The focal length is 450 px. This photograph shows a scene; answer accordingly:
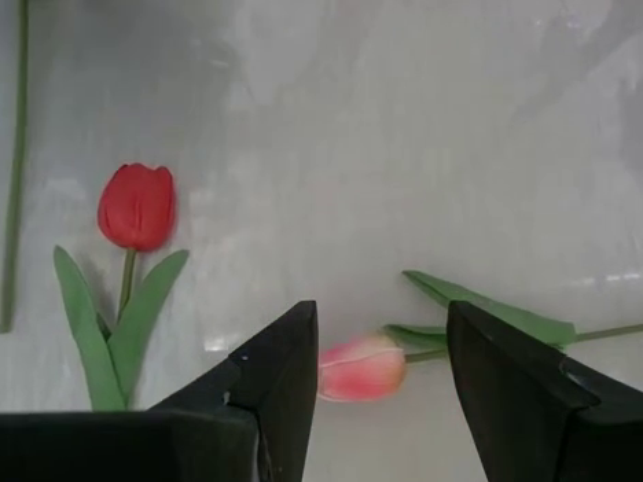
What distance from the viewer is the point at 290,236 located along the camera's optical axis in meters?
0.250

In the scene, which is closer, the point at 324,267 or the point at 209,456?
the point at 209,456

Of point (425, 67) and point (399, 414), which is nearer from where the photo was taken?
point (399, 414)

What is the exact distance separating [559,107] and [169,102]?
9.62 inches

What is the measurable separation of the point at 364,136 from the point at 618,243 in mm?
171

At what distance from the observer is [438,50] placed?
28.4 centimetres

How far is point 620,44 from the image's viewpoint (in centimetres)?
29.8

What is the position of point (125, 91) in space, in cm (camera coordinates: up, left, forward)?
(8.6, 11.2, 26.1)

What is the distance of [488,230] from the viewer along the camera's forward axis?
0.261 meters

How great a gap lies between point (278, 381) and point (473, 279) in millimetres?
209

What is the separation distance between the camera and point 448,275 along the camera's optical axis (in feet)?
0.831

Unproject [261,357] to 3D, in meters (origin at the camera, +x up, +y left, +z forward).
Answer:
(-0.020, 0.010, 0.076)

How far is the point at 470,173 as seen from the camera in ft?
0.879

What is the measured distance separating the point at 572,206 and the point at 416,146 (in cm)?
10.4

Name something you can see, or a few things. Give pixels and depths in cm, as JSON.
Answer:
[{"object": "red tulip", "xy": [135, 208], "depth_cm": 22.7}]

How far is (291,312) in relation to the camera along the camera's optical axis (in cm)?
10.0

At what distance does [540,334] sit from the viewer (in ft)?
0.784

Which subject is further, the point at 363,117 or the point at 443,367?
the point at 363,117
